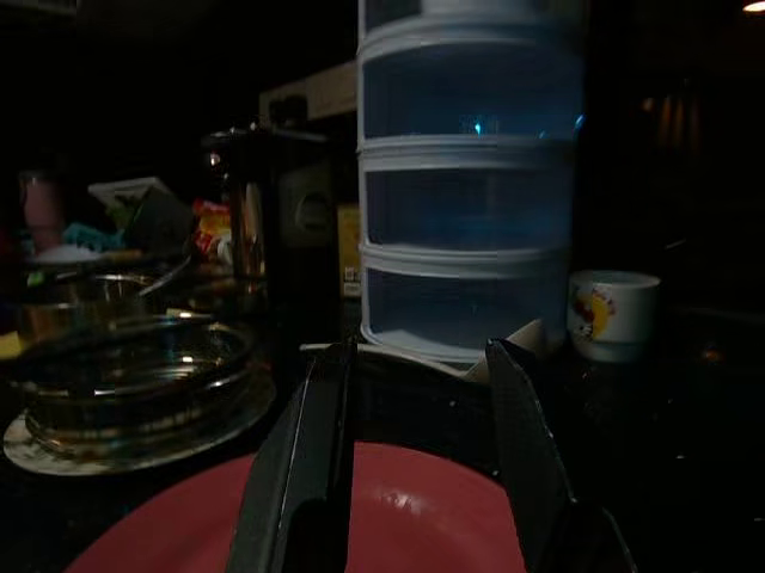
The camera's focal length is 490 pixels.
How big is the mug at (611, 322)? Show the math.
True size ~ 10.0 cm
Edge pixels: (609, 362), (615, 271)
Apparent size = sqrt((615 - 609)**2 + (362 - 271)**2) = 91 px
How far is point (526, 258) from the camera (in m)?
0.457
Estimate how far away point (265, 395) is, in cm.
39.5
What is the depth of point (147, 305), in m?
0.523
